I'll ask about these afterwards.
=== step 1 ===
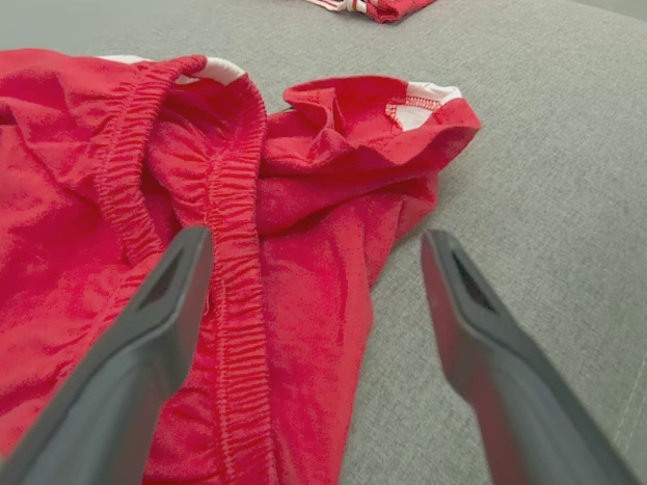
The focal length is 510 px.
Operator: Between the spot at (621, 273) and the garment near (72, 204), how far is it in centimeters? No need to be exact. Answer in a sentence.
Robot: Taking depth into account, the garment near (72, 204) and the spot at (621, 273) are 23cm apart.
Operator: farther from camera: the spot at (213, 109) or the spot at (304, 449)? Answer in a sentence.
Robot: Comparing the spot at (304, 449) and the spot at (213, 109), the more distant object is the spot at (213, 109).
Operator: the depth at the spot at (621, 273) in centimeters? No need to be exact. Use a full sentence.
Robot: The distance from the camera to the spot at (621, 273) comes out to 23cm.
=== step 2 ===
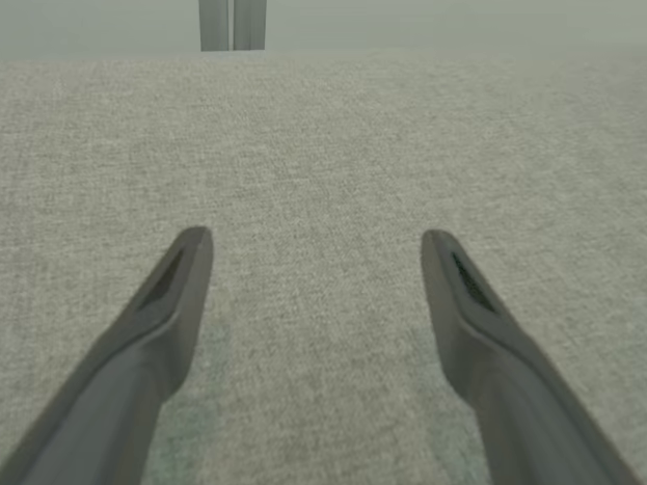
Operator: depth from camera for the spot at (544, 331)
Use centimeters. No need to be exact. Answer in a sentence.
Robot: The range from the camera to the spot at (544, 331) is 13cm.
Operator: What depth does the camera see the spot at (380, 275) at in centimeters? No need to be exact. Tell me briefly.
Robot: From the lens, the spot at (380, 275) is about 13cm away.
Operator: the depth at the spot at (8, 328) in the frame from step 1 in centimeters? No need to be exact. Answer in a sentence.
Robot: As far as I can tell, the spot at (8, 328) in the frame from step 1 is 15cm from the camera.
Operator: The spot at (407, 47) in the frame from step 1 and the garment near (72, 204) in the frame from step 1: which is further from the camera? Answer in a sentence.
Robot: Seen from the camera, of the spot at (407, 47) in the frame from step 1 and the garment near (72, 204) in the frame from step 1 the further one is the spot at (407, 47) in the frame from step 1.
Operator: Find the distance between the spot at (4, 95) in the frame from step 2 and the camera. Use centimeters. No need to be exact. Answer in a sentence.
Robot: The depth of the spot at (4, 95) in the frame from step 2 is 20cm.
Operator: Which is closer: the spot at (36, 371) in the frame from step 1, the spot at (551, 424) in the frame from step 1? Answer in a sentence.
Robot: The nearer to the camera, of the spot at (36, 371) in the frame from step 1 and the spot at (551, 424) in the frame from step 1, is the spot at (551, 424) in the frame from step 1.
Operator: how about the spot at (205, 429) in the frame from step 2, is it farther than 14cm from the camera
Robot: No.
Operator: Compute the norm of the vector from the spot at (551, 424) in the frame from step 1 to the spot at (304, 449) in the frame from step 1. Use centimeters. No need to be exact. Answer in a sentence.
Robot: As the crow flies, the spot at (551, 424) in the frame from step 1 to the spot at (304, 449) in the frame from step 1 is 11cm.
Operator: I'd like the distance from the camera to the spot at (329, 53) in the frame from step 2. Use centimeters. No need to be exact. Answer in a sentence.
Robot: The camera sees the spot at (329, 53) in the frame from step 2 at a depth of 27cm.
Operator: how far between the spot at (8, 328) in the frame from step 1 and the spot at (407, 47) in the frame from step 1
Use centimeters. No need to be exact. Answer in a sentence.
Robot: The vector from the spot at (8, 328) in the frame from step 1 to the spot at (407, 47) in the frame from step 1 has a length of 32cm.
